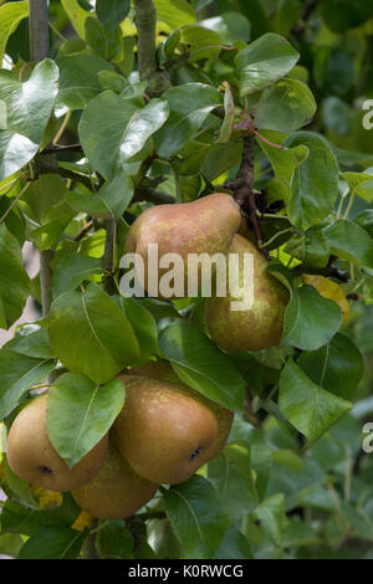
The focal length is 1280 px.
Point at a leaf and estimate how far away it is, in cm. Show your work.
Position in the image: (91, 334)
Endpoints: (60, 296), (121, 369)
Size in the image = √((121 − 60)² + (369 − 296)²) = 95 px
True size ≈ 6.0 cm
Depth = focal length × true size ÷ size in the image = 1280 × 6.0 ÷ 95 = 80.8 cm
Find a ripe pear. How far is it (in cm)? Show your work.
Position in the image: (165, 429)
Endpoints: (118, 378), (203, 464)
Size in the image = √((203 − 118)² + (464 − 378)²) = 121 px
True size ≈ 7.6 cm
Depth = focal length × true size ÷ size in the image = 1280 × 7.6 ÷ 121 = 80.4 cm
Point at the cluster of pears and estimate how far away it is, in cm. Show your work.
Position in the image: (129, 446)
Endpoints: (18, 474), (231, 416)
Size in the image = √((231 − 18)² + (474 − 416)²) = 221 px
True size ≈ 14.0 cm
Depth = focal length × true size ÷ size in the image = 1280 × 14.0 ÷ 221 = 81.1 cm
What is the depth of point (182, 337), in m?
0.861
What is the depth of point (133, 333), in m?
0.812
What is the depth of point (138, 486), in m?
0.839
